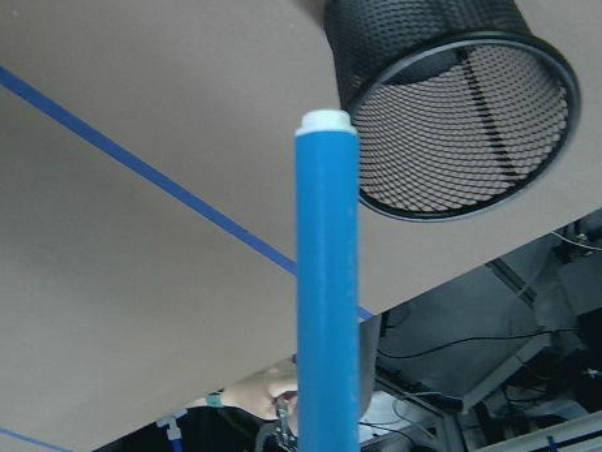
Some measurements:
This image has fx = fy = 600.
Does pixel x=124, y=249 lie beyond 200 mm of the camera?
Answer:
Yes
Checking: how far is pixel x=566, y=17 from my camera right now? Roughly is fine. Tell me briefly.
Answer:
Depth: 304 mm.
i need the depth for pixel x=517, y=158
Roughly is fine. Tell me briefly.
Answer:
About 257 mm from the camera.
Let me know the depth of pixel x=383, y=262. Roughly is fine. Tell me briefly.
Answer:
That's 433 mm.
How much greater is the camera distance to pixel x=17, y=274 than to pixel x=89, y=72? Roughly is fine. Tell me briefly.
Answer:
Pixel x=17, y=274 is farther by 116 mm.
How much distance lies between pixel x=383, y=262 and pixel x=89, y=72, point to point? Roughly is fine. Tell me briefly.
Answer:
Approximately 234 mm.
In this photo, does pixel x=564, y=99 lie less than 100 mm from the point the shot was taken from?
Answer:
No
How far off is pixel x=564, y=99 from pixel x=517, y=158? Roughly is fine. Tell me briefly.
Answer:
roughly 40 mm
